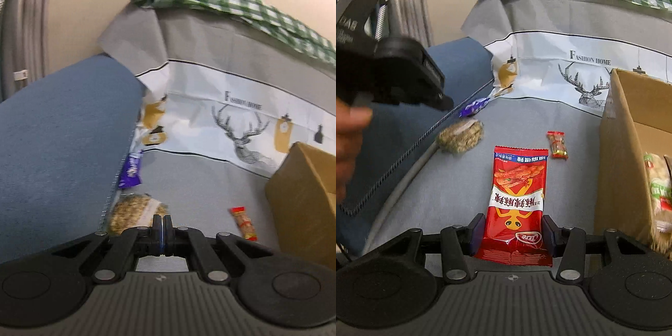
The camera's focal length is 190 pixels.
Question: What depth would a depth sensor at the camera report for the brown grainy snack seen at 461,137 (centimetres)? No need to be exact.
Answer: It's 33 centimeters away.

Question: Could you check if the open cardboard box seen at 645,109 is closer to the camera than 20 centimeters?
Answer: No

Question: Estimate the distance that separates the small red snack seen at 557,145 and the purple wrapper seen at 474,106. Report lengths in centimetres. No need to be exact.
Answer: roughly 21 centimeters

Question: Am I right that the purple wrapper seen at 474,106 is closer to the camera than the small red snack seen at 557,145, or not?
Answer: No

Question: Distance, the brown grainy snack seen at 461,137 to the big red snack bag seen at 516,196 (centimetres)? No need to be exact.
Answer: The distance is about 21 centimeters.

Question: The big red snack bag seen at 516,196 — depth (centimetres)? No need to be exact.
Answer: Its depth is about 15 centimeters.

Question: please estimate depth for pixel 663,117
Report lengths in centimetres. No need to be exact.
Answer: I'd estimate 28 centimeters.

